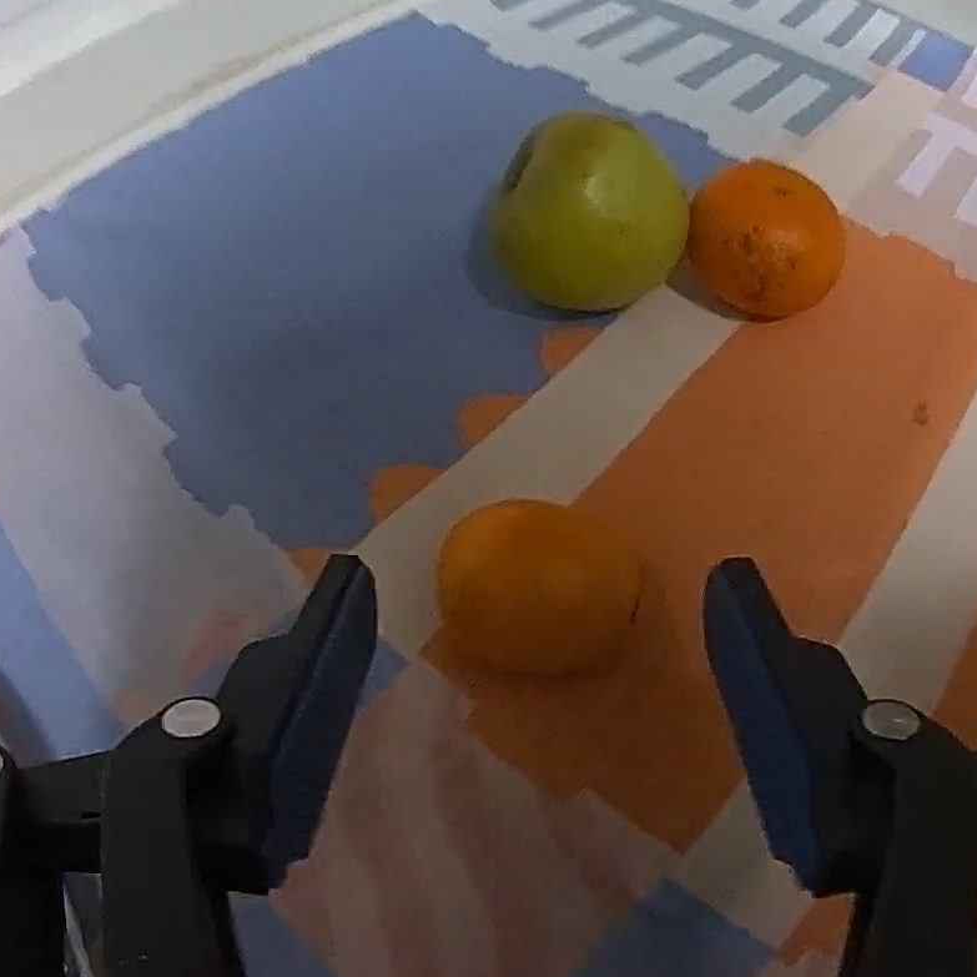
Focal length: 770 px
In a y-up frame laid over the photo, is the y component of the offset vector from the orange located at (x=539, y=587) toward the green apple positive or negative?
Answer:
positive
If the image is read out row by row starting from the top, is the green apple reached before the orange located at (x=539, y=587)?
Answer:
yes
